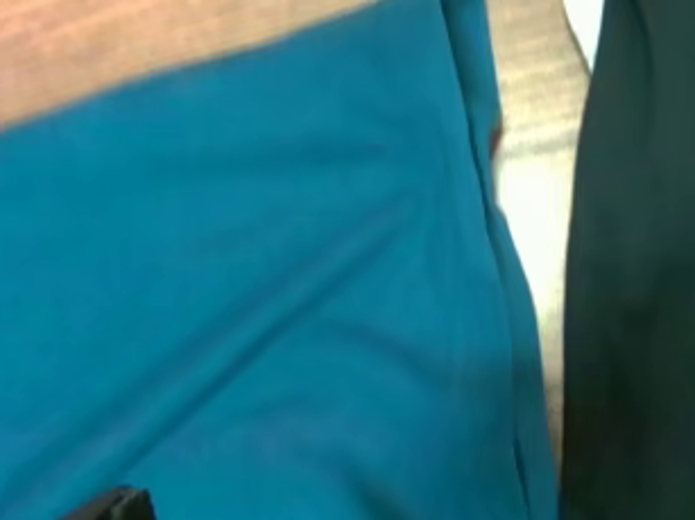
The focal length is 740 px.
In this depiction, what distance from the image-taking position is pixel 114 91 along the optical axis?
1.054 ft

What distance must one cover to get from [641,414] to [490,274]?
75mm

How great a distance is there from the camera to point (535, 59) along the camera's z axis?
0.280 metres

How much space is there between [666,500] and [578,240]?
9.8cm

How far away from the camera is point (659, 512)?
0.248 meters

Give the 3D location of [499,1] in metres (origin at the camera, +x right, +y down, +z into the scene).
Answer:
(0.061, -0.103, 0.286)

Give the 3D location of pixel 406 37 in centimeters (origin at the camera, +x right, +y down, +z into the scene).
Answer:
(2.4, -8.8, 29.0)

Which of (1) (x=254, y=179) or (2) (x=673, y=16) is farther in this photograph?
(1) (x=254, y=179)

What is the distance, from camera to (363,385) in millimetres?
284

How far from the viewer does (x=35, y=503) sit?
313 millimetres

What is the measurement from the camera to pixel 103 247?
0.317 metres

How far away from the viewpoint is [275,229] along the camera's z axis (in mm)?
299

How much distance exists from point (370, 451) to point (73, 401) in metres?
0.125

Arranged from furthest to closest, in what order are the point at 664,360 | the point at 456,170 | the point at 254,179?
the point at 254,179 > the point at 456,170 > the point at 664,360

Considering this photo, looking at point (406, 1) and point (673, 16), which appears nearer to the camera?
point (673, 16)

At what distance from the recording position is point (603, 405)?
10.16 inches

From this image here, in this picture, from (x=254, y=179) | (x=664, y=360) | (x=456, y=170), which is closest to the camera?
(x=664, y=360)

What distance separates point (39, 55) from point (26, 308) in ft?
0.359

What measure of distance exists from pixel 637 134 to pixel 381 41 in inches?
4.20

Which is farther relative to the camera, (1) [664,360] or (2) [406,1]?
(2) [406,1]

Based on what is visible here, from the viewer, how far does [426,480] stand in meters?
0.275

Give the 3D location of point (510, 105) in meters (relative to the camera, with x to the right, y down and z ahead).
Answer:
(0.064, -0.060, 0.281)
